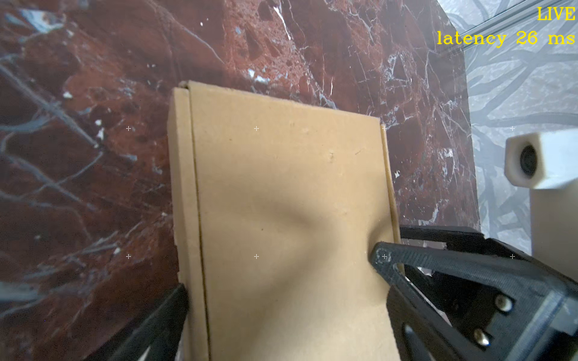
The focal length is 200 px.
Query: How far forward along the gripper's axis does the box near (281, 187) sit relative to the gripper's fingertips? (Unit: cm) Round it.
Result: about 3 centimeters
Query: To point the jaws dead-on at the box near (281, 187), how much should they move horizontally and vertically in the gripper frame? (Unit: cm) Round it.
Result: left by 0 centimeters, up by 4 centimeters
